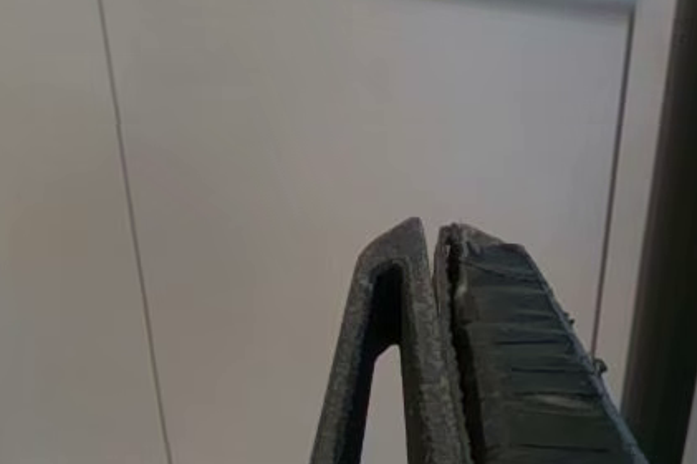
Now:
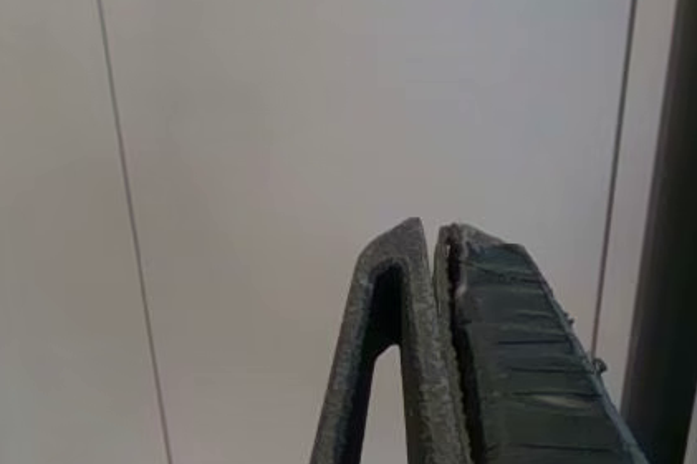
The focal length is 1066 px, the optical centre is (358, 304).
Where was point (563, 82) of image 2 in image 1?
[551, 217]
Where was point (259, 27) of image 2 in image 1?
[268, 152]
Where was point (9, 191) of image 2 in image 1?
[29, 282]
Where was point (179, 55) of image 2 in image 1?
[193, 172]
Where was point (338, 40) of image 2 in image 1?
[342, 168]
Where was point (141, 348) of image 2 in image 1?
[154, 430]
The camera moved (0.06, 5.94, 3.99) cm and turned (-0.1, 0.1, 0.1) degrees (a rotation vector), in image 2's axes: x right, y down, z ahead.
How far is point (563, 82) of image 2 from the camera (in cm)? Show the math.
Same point in image 1: (551, 217)
Lens distortion: small
Without the rotation = (551, 217) rotated by (0.1, -0.1, -0.1) degrees = (549, 215)
Disparity in y = 215 − 82 = 133 px
Pixels from centre = 215 − 304 = -89 px
Depth = (focal length × move down − pixels from centre × move ahead) ÷ disparity = (1066 × 5.94 − (-89) × 3.99) ÷ 133 = (6332.04 − (-355.11)) ÷ 133 = 6687.15 ÷ 133 = 50.3 cm
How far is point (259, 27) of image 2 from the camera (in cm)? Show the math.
Same point in image 1: (268, 152)
Lens distortion: small
Without the rotation = (268, 152) rotated by (0.1, -0.1, -0.1) degrees = (266, 150)
Disparity in y = 150 − 27 = 123 px
Pixels from centre = 150 − 304 = -154 px
Depth = (focal length × move down − pixels from centre × move ahead) ÷ disparity = (1066 × 5.94 − (-154) × 3.99) ÷ 123 = (6332.04 − (-614.46)) ÷ 123 = 6946.5 ÷ 123 = 56.5 cm
